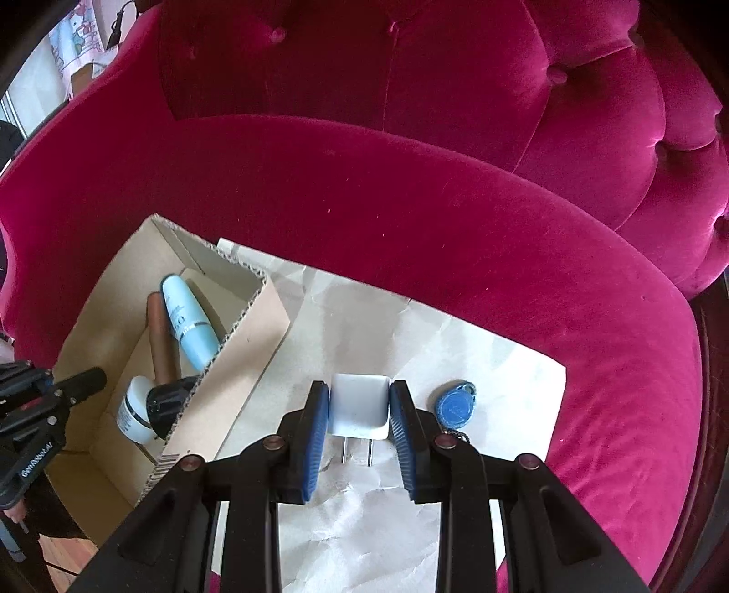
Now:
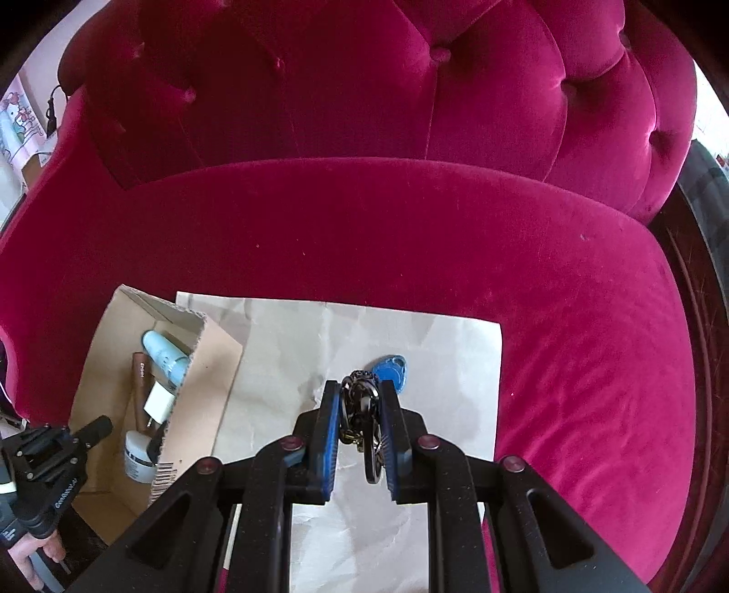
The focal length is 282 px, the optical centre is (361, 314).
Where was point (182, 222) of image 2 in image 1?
[240, 164]
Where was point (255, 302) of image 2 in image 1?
[319, 275]
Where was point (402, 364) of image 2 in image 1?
[472, 392]
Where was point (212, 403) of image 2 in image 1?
[239, 381]
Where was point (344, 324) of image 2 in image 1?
[424, 330]
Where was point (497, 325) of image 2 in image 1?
[563, 368]
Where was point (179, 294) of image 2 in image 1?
[221, 242]
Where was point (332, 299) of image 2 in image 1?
[411, 296]
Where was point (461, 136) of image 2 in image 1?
[556, 164]
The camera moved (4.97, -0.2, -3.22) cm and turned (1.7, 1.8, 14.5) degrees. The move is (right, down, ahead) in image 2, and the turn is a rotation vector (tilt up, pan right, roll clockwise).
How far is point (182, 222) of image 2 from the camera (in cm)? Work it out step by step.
Same point in image 1: (240, 164)
Lens distortion: too large to triangulate
Depth by eye ≈ 29.7 cm
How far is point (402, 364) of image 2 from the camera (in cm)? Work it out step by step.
Same point in image 1: (472, 392)
Lens distortion: too large to triangulate
Depth by eye ≈ 20.5 cm
